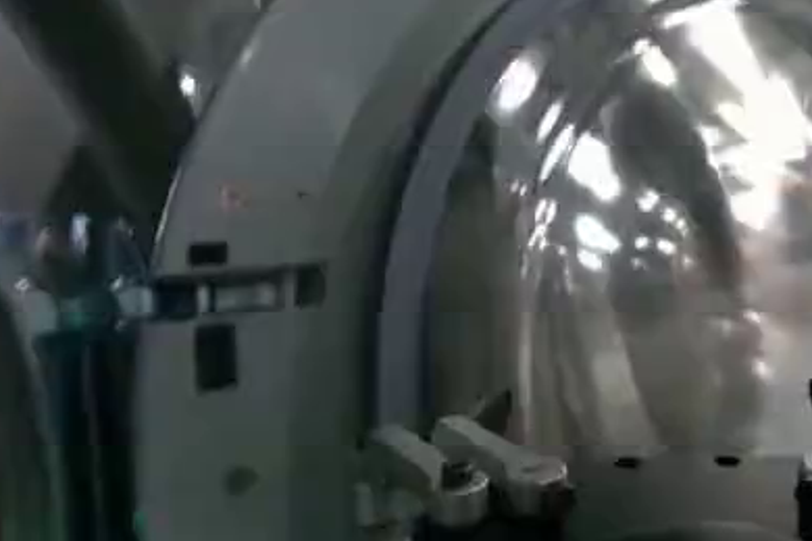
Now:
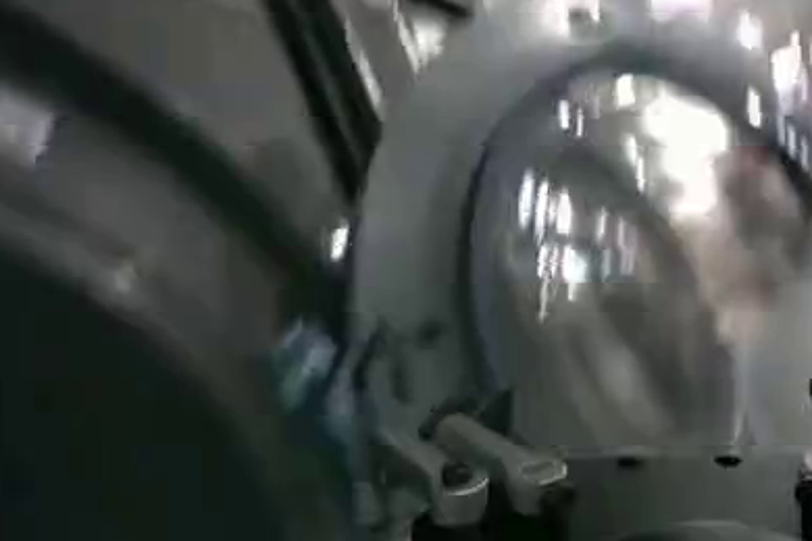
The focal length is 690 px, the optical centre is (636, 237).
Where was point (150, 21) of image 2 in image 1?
out of view
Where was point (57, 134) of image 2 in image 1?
out of view
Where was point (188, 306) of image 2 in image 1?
out of view
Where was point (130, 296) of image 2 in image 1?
out of view
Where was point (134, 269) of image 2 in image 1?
out of view
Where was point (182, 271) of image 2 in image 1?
out of view
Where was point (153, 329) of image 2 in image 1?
out of view
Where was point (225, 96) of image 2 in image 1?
out of view
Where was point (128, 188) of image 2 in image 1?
out of view
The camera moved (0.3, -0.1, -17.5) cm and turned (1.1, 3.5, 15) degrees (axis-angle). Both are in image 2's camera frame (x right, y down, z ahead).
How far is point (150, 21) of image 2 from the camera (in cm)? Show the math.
Match in image 1: out of view, so can't triangulate
Depth by eye ≈ 37.4 cm
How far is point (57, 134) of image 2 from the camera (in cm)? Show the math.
Match in image 1: out of view, so can't triangulate
Depth by eye ≈ 32.1 cm
